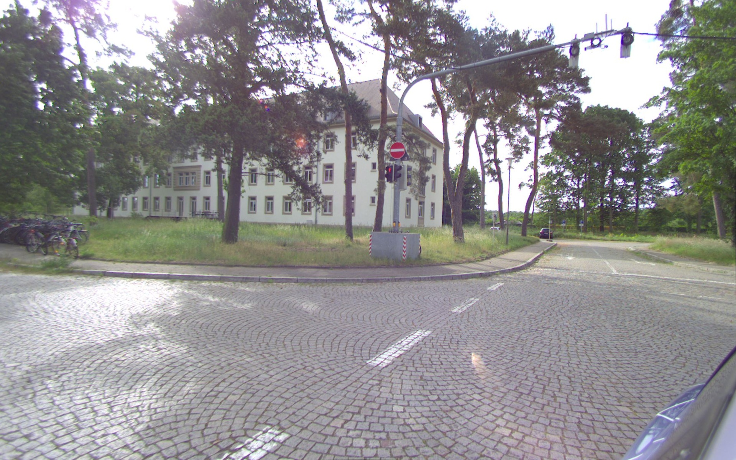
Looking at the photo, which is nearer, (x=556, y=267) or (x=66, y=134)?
(x=556, y=267)

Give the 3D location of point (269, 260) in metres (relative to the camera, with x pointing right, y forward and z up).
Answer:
(-2.89, 11.78, -1.02)

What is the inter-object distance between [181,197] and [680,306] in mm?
60986

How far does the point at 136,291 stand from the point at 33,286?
224 centimetres

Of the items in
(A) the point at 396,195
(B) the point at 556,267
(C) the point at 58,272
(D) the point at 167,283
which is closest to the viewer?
(D) the point at 167,283

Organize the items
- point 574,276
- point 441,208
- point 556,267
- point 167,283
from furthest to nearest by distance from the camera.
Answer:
point 441,208 → point 556,267 → point 574,276 → point 167,283

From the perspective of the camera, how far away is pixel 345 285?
30.1 feet

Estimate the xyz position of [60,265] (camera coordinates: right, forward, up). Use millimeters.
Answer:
(-8142, 10254, -1024)

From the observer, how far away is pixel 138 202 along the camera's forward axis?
201ft

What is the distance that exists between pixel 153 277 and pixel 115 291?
7.38 feet

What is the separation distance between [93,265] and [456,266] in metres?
11.1

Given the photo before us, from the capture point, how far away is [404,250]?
13.0 metres

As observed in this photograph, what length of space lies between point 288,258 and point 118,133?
48816mm

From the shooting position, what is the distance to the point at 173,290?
7681mm

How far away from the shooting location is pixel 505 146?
142 ft

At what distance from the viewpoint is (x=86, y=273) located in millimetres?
9789

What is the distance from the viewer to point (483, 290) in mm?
8558

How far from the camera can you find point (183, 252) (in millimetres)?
12294

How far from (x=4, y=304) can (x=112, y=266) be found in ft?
15.2

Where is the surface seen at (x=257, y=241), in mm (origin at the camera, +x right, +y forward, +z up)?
(-4847, 17438, -685)

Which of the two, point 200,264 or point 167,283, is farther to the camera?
point 200,264

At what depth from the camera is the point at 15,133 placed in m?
18.3

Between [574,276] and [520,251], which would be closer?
[574,276]
